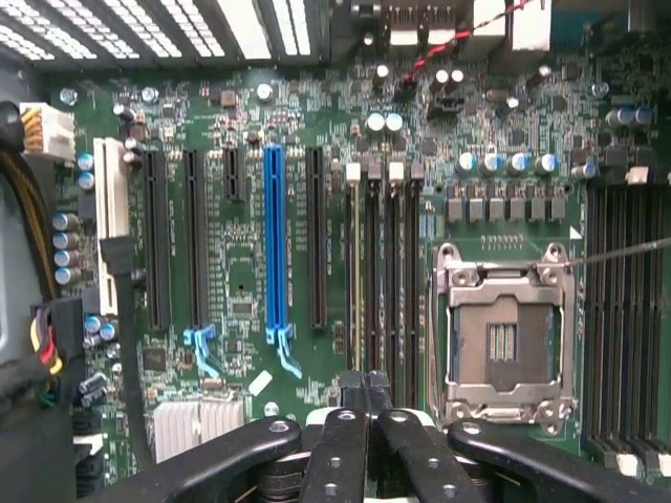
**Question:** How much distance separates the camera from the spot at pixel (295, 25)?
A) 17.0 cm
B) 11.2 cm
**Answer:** A)

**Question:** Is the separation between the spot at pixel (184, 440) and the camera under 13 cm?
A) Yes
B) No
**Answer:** B)

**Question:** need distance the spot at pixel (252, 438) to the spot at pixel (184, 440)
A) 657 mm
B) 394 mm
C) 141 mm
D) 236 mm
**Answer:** C)

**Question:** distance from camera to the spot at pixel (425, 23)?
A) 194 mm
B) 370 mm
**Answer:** A)

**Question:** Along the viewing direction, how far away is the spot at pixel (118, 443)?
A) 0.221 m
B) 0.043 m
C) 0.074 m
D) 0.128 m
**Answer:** A)

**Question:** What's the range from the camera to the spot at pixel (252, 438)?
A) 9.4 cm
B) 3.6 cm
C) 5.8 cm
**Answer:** A)

